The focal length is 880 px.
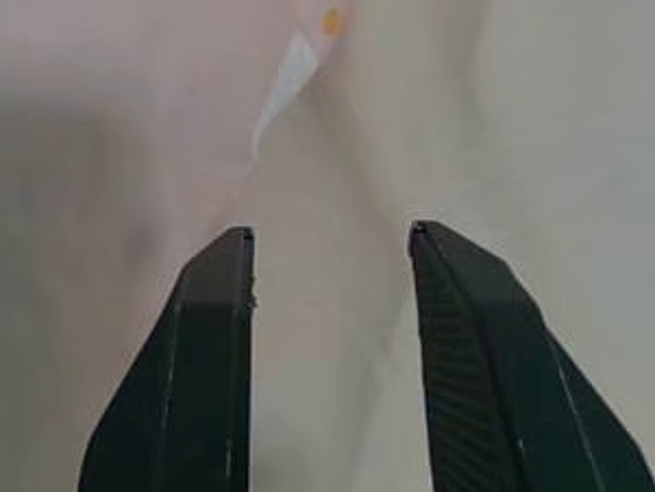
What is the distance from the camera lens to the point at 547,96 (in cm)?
28.8

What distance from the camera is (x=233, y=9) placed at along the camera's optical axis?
18.2 centimetres

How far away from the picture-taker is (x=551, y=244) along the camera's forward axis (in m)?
0.268

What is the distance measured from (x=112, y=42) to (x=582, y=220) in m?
0.165

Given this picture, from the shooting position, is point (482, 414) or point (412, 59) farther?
point (412, 59)

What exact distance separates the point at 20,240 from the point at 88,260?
1.4cm

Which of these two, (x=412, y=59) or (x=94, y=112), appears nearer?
(x=94, y=112)

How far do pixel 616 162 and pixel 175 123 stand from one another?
0.161 metres

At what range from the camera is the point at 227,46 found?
0.182 m

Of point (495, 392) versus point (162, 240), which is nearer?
point (495, 392)

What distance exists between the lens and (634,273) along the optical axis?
266 millimetres

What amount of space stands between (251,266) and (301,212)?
0.524 feet

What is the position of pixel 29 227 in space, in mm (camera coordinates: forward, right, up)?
(151, -52, 3)

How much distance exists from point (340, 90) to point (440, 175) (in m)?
0.041

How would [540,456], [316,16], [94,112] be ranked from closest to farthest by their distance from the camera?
[540,456] → [94,112] → [316,16]

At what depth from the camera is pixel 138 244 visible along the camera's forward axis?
0.169 meters

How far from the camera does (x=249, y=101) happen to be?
0.192 meters

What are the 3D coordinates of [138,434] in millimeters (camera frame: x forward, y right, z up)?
(75, -16, -16)

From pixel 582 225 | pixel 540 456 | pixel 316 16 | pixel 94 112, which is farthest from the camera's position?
pixel 582 225

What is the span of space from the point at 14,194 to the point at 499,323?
0.095 metres

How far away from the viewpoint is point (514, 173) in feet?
0.908

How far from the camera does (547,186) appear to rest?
0.905 feet

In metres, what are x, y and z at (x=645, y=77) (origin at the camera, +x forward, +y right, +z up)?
(0.294, 0.104, 0.056)
